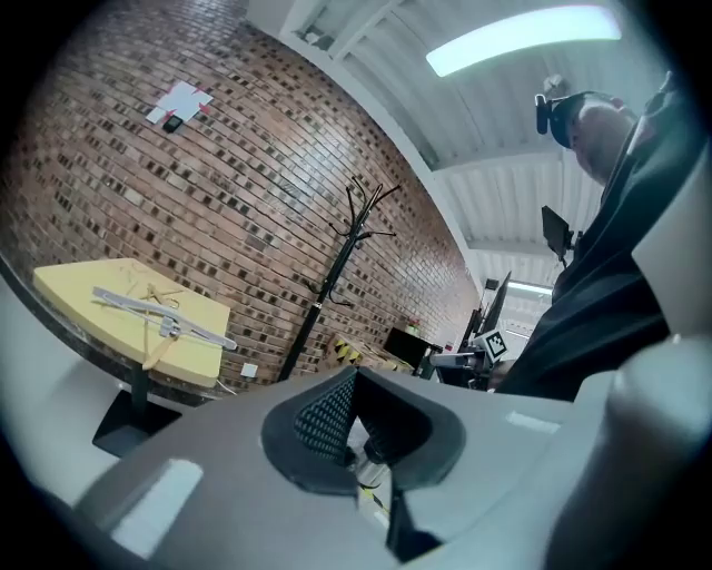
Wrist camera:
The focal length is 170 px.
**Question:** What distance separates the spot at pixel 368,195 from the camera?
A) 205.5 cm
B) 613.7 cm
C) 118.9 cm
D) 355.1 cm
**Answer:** C

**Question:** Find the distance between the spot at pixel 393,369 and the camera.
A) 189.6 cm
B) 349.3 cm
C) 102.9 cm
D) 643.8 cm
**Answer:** C

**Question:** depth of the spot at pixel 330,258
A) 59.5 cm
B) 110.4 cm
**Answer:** B

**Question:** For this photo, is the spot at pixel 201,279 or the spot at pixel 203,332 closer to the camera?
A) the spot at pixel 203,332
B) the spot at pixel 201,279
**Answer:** A

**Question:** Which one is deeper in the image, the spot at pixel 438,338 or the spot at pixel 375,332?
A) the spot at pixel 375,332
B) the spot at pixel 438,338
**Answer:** B

